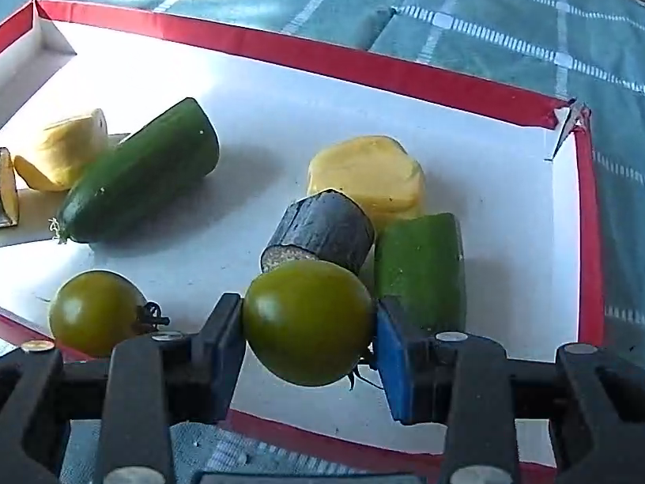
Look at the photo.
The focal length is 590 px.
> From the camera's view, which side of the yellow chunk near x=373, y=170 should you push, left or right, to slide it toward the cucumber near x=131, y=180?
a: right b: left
a
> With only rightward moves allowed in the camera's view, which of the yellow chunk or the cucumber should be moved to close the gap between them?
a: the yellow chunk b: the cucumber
b
